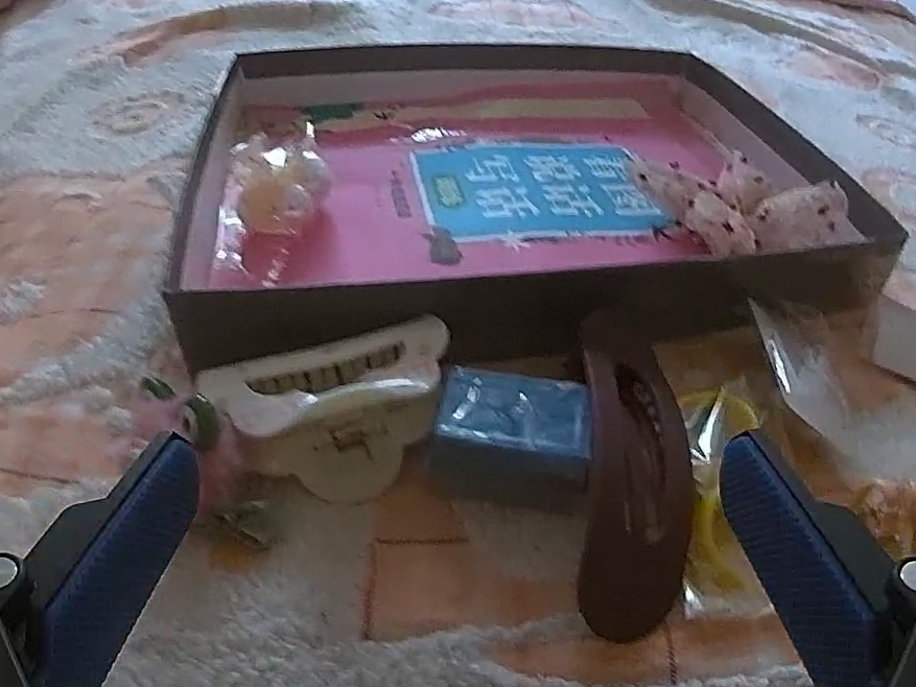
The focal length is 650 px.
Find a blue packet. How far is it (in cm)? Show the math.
Location: (511, 429)
Edge pixels: (433, 427), (590, 446)
Apparent size = sqrt((590 - 433)^2 + (446 - 427)^2) = 158 px
Real size: about 4.1 cm
Depth = focal length * real size / apparent size = 650 * 4.1 / 158 = 16.9 cm
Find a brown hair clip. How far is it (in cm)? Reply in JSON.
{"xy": [634, 486], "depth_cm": 15.5}
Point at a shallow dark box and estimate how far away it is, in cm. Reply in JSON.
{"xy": [529, 298], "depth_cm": 20.6}
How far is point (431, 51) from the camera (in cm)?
38.3
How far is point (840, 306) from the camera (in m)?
0.251
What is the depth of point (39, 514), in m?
0.150
